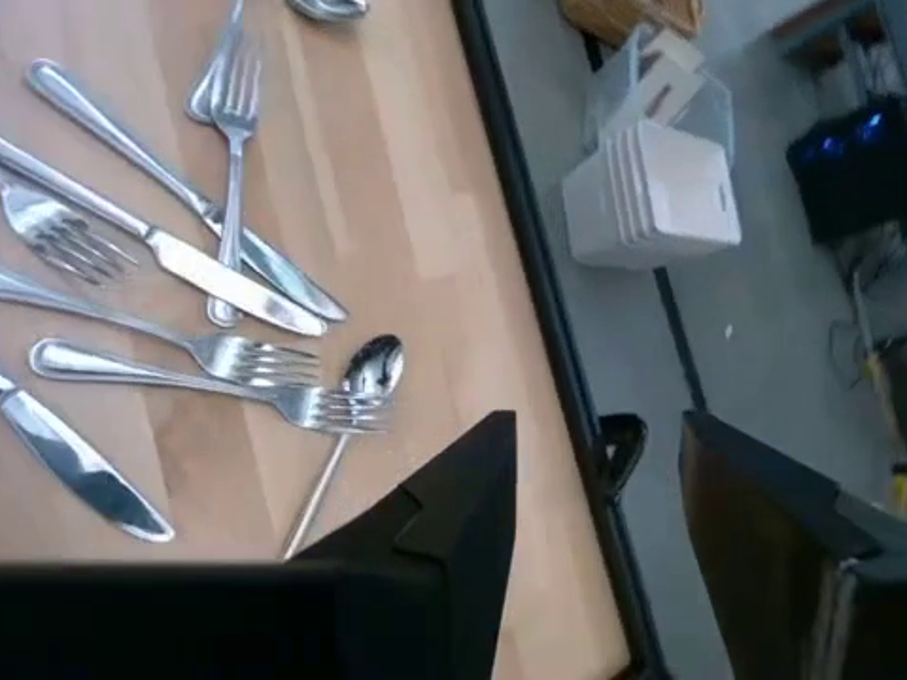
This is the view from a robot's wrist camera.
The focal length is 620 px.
In the pointing direction, the distance still to close between the jaws and the shiny knife located at (48, 78) is 272 mm.
Measured at the fingertips, my distance to the spoon located at (376, 365) is 327 mm.
Measured along the approach axis, the fingertips are short of the fork located at (322, 408) by 260 mm.
